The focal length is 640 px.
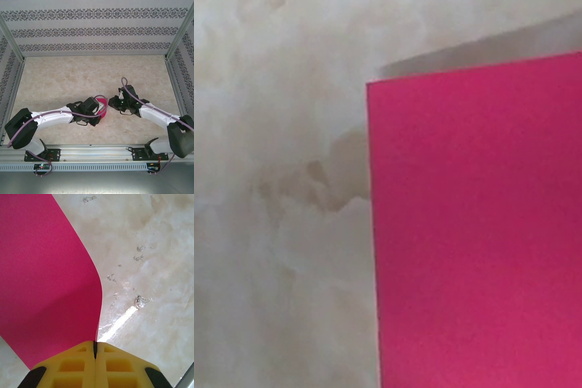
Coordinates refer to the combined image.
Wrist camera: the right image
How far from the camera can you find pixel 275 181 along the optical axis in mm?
269

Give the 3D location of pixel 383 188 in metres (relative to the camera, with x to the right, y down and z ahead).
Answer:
(-0.001, -0.001, 0.194)

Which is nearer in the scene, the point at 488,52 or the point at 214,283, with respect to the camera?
the point at 488,52

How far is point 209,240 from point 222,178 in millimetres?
33

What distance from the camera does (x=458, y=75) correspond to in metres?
0.167

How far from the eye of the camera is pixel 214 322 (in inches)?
12.41

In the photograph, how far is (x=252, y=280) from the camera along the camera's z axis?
287 millimetres

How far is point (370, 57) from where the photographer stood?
0.223 meters

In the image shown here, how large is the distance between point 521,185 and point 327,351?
12.8 cm

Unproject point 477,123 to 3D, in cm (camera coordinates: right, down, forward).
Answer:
(2.3, -1.8, 16.4)

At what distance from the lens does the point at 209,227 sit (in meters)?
0.314

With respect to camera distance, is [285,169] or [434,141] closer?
[434,141]

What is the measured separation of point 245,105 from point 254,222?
51 millimetres

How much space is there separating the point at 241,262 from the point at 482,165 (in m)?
0.162

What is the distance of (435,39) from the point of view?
201mm

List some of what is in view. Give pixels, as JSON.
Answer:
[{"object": "sheet", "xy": [482, 261]}]

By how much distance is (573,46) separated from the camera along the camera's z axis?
0.165 m

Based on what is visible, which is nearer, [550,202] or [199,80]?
[550,202]
